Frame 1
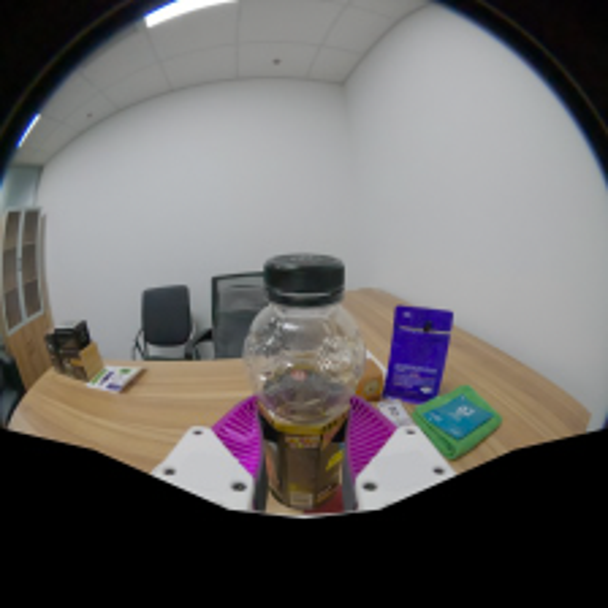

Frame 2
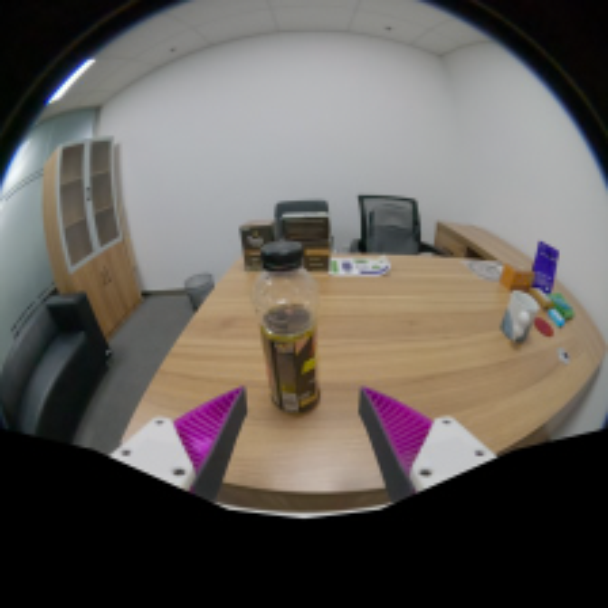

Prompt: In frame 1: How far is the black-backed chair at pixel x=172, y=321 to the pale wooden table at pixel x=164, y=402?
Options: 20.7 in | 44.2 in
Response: 44.2 in

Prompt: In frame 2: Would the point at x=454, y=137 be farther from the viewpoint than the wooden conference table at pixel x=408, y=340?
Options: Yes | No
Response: Yes

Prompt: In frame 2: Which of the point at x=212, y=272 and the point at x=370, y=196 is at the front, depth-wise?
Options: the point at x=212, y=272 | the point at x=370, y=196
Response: the point at x=370, y=196

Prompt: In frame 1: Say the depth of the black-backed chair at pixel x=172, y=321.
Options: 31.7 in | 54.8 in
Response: 54.8 in

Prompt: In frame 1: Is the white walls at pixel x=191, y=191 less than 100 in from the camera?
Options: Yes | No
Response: Yes

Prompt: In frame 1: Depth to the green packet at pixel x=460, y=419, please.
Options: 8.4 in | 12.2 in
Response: 12.2 in

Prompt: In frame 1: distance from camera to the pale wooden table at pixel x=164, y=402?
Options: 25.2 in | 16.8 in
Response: 16.8 in

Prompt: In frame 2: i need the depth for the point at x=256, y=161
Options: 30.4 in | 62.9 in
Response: 62.9 in

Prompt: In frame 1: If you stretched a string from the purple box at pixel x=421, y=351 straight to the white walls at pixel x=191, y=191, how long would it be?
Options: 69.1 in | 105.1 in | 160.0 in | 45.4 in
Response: 69.1 in

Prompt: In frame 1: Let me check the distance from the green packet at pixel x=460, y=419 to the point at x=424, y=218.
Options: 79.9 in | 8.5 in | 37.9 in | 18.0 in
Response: 37.9 in

